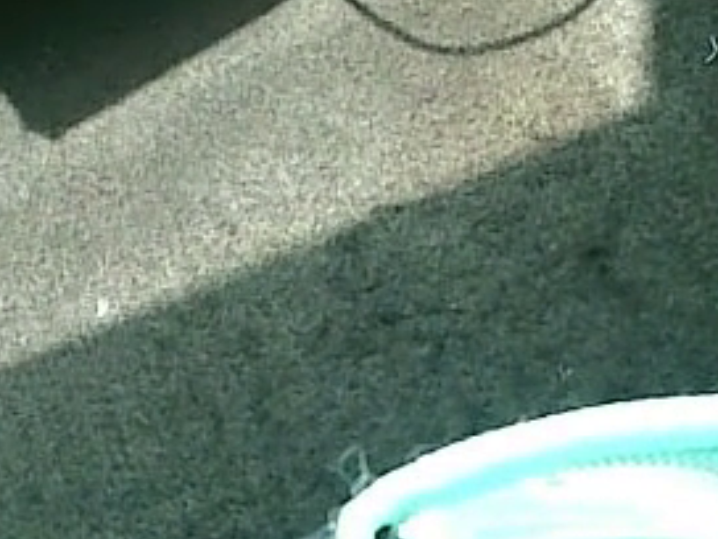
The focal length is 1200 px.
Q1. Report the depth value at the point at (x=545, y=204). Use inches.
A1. 11.2

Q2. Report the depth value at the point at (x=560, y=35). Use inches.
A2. 11.4

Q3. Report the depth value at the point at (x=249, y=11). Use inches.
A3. 11.7

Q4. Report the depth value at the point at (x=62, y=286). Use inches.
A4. 11.6

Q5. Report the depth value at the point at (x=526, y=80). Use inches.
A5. 11.4

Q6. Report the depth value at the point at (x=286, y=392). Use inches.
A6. 11.3

